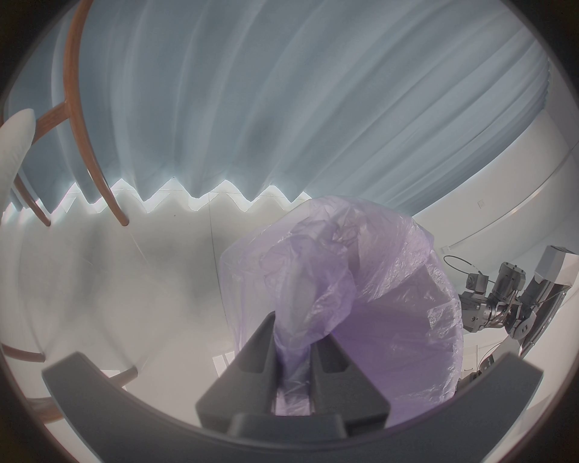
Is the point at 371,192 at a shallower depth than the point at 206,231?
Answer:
No
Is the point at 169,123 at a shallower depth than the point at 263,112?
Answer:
Yes
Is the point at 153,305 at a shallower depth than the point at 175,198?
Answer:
Yes
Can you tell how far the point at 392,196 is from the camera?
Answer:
Roughly 98 cm
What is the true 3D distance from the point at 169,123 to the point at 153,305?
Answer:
Roughly 49 cm
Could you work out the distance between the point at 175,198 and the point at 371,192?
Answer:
Roughly 98 cm
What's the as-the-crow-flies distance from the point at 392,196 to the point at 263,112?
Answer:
Roughly 103 cm
